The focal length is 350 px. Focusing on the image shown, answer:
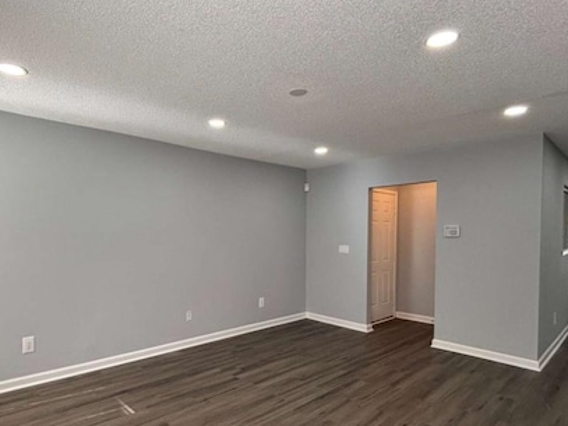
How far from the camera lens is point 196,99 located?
292cm

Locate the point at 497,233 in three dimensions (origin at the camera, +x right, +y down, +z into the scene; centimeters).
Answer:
(240, 27, 432)

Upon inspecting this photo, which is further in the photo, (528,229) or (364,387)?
(528,229)

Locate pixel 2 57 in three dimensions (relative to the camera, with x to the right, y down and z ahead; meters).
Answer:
(-1.78, -0.97, 2.14)

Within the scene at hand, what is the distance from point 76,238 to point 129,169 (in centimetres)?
96

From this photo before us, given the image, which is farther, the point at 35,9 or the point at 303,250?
the point at 303,250

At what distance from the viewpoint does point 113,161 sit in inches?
148

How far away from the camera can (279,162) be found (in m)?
5.59

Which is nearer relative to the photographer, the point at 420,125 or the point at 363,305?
the point at 420,125

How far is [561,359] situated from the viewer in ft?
14.4

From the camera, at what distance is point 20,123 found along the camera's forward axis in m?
3.14

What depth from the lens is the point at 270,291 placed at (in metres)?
5.47

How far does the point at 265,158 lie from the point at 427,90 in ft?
9.02

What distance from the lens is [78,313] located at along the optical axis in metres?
3.38

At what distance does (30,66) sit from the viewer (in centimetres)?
227

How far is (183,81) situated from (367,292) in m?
4.02

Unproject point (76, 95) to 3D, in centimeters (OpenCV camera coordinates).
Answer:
(-168, -93, 276)

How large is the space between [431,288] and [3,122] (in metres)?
6.19

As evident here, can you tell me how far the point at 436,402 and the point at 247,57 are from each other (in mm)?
3154

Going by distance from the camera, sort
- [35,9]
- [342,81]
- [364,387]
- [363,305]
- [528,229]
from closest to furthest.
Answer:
1. [35,9]
2. [342,81]
3. [364,387]
4. [528,229]
5. [363,305]

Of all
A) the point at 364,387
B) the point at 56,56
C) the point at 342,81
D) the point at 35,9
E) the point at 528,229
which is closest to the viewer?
the point at 35,9

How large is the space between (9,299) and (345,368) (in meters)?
3.44

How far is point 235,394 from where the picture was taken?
3.09 metres
